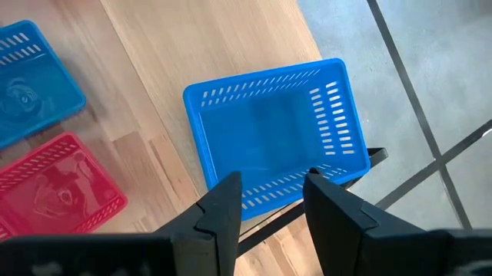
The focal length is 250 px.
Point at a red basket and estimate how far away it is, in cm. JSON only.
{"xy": [62, 198], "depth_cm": 33.0}
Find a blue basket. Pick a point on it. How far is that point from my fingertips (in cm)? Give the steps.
Where the fingertips would meet: pixel (273, 181), depth ≈ 10.9 cm
Blue basket: pixel (274, 119), depth ≈ 26.9 cm
Ahead = object depth - fingertip depth = 26.9 - 10.9 = 16.0 cm
Right of the fingertips ≈ 1.6 cm
Down from the fingertips ≈ -3.9 cm
Distance = √(ahead² + right² + down²) = √(16.0² + 1.6² + (-3.9)²) = 16.5 cm
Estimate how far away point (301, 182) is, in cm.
24.2
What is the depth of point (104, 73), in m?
0.351
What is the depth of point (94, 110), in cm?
34.6
